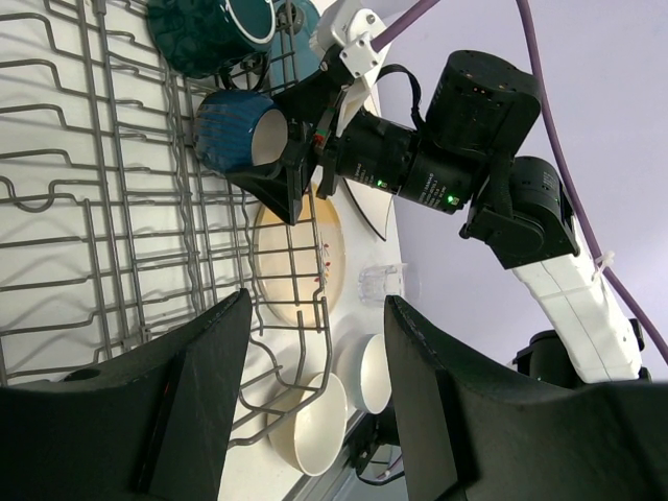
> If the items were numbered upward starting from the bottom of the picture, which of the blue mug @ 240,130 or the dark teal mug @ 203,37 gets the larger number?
The dark teal mug.
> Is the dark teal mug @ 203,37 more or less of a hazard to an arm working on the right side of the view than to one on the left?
Less.
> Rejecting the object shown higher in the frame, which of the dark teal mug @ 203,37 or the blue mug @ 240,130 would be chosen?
The blue mug.
